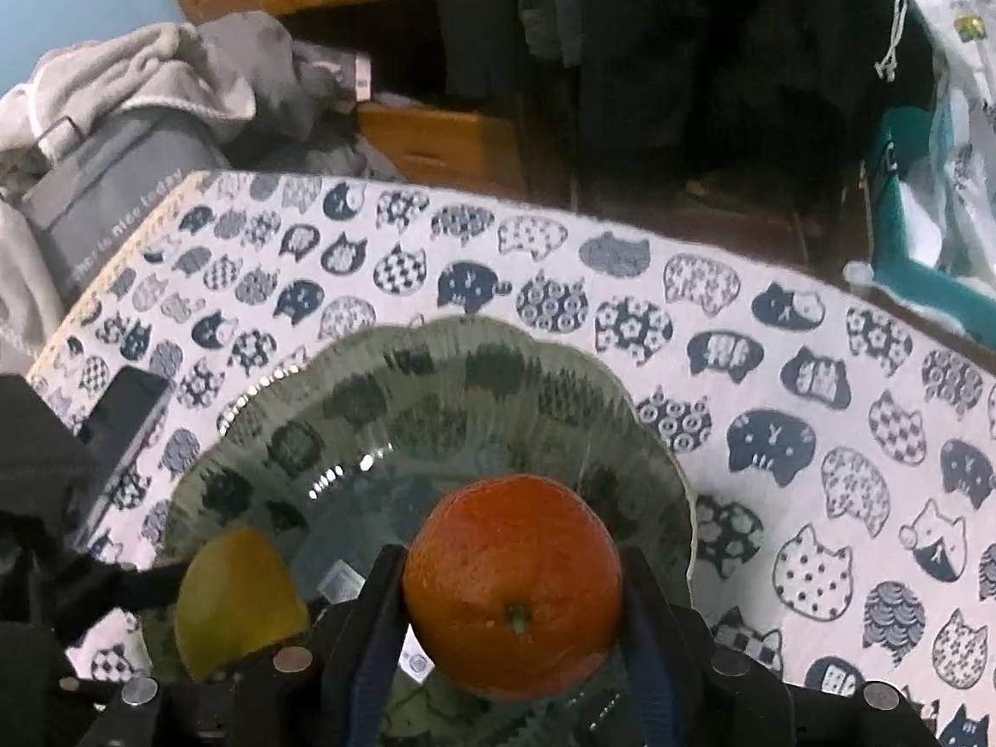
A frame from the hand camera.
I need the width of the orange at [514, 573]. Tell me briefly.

Something like 4.3 centimetres.

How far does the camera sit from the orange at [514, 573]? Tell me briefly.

8.9 centimetres from the camera.

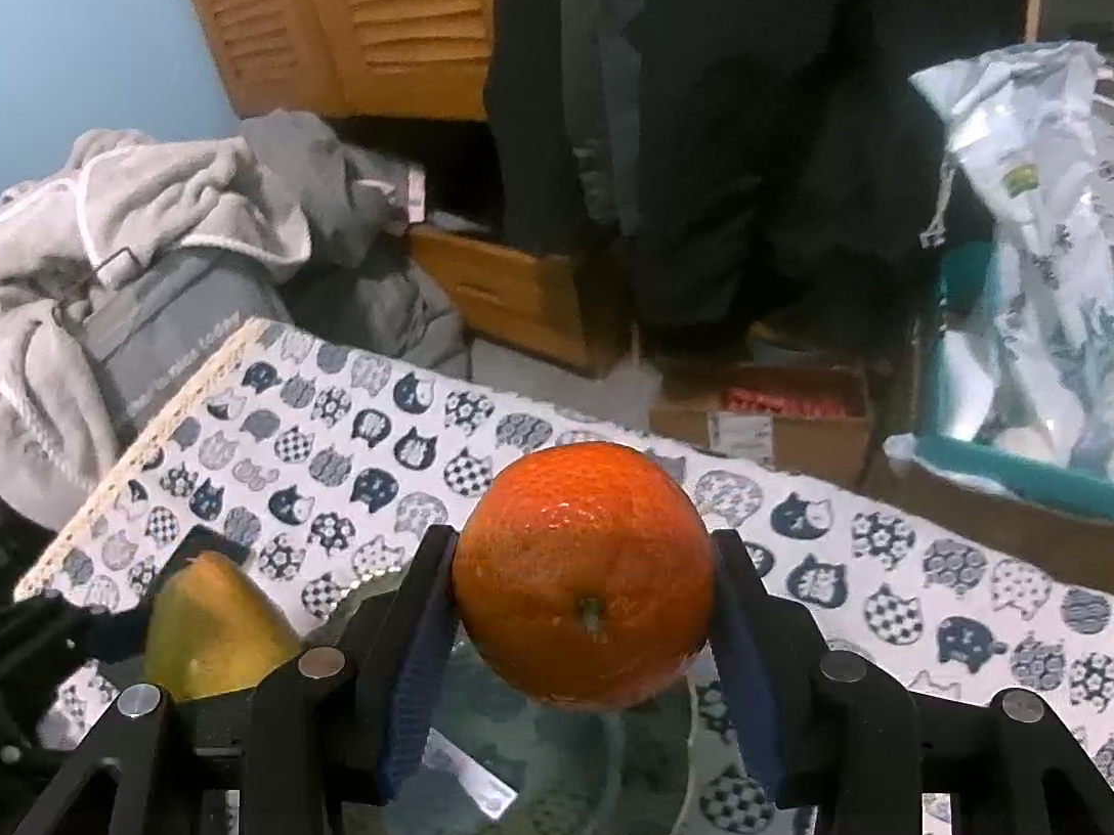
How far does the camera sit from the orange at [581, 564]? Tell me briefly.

9.1 centimetres from the camera.

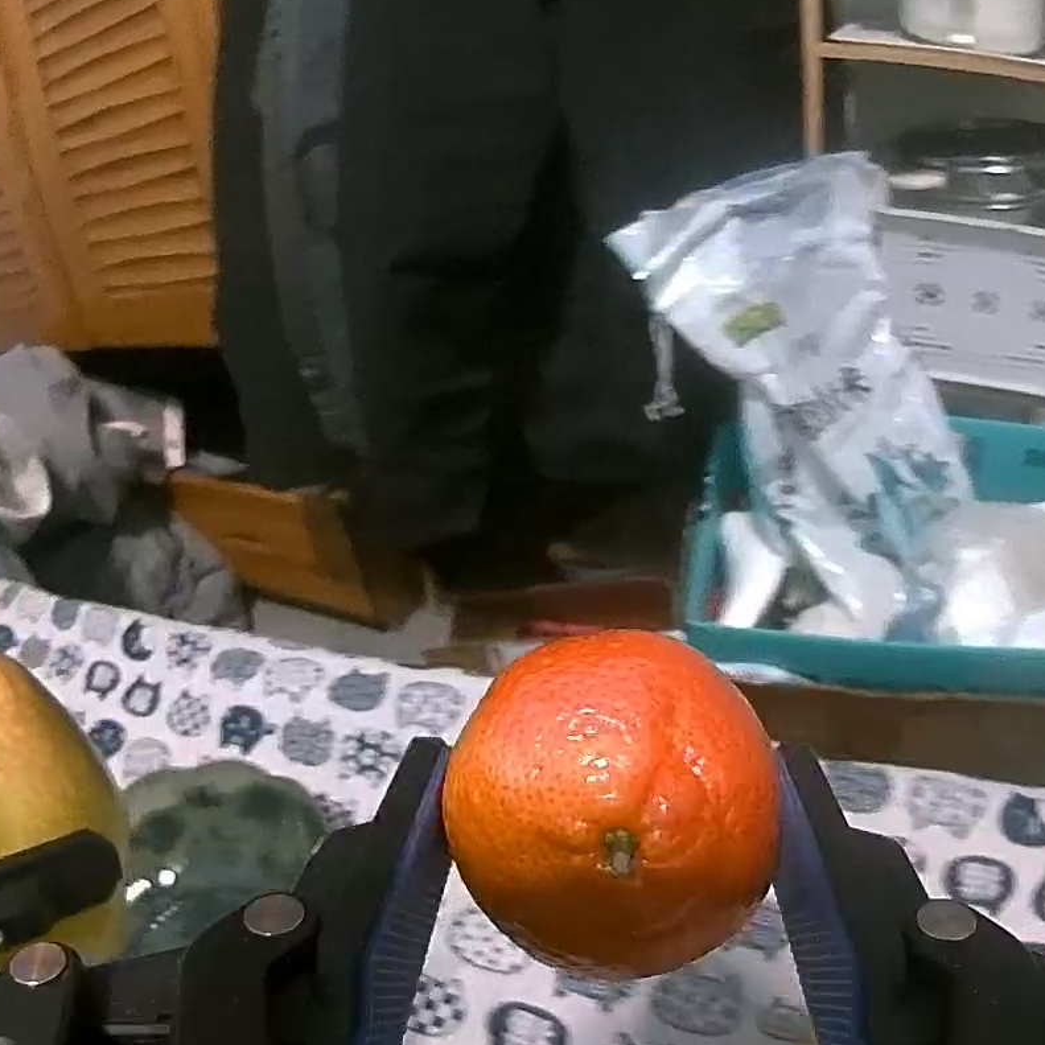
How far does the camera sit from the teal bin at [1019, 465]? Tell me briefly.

67.6 centimetres from the camera.

